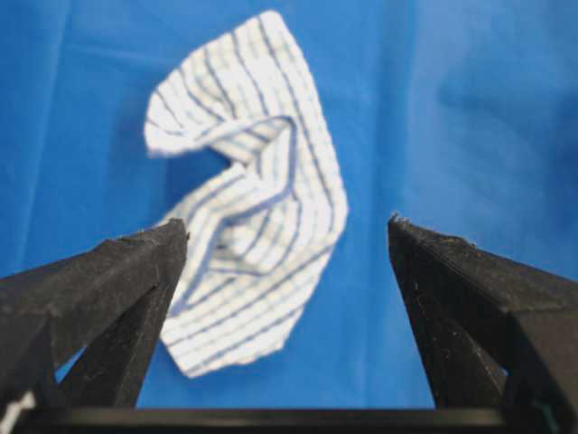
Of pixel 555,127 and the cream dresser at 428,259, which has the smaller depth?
No cream dresser in this image.
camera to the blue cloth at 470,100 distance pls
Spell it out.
Fifty-three centimetres.
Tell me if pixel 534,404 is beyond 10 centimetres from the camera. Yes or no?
No.
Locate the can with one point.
Not in this picture.
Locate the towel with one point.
248,203
